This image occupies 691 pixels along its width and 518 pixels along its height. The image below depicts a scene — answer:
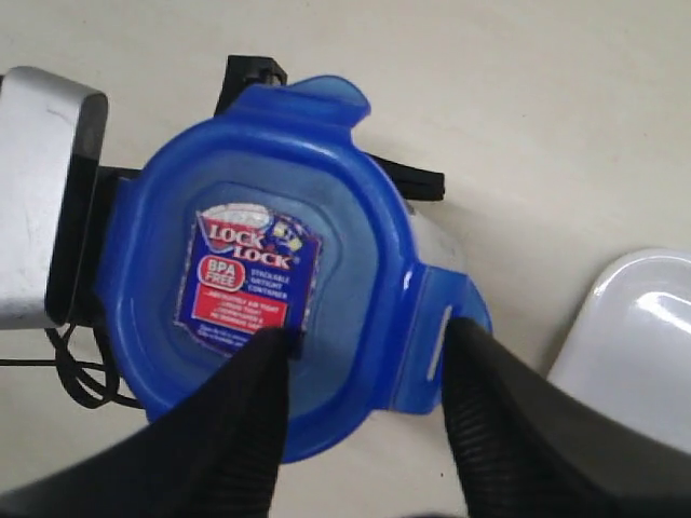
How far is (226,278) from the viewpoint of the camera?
0.400 feet

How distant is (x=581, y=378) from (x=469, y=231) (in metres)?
0.09

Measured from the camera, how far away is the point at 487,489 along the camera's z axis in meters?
0.09

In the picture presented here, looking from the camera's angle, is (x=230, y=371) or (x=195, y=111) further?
(x=195, y=111)

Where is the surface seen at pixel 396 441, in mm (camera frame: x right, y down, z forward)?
(28, 111, 289)

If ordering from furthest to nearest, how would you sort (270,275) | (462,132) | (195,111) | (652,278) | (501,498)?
(195,111) → (462,132) → (652,278) → (270,275) → (501,498)

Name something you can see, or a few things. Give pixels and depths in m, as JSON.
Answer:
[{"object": "tray", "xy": [636, 346], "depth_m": 0.254}, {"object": "blue lid", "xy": [260, 271], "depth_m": 0.119}]

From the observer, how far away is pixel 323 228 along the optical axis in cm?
11.6

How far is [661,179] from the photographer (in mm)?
254

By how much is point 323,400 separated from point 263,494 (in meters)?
0.03

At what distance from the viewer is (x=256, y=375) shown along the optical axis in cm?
9.1

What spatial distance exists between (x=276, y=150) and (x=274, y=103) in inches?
0.48

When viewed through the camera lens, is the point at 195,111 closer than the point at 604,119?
No

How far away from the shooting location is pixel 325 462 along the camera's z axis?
0.30 meters

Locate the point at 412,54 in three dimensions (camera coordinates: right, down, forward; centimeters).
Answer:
(3.7, -10.0, 29.1)

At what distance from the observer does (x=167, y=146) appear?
0.418 feet

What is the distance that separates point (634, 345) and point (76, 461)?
343 millimetres

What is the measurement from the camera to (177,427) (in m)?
0.07
